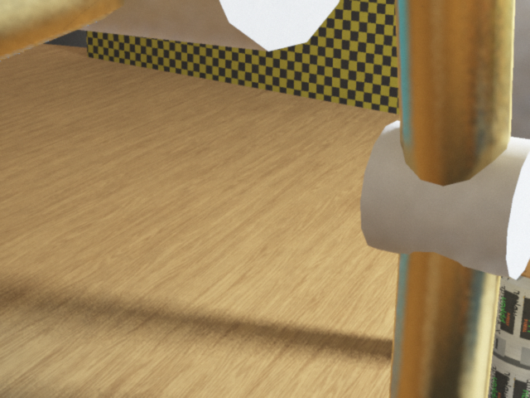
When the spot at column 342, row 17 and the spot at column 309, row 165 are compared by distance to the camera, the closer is the spot at column 309, row 165.
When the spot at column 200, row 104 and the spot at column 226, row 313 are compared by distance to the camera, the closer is the spot at column 226, row 313.
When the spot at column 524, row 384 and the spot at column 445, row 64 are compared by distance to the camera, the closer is the spot at column 445, row 64.
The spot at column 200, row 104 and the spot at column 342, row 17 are 0.80 m apart.
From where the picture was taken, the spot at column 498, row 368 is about 0.57 m away.
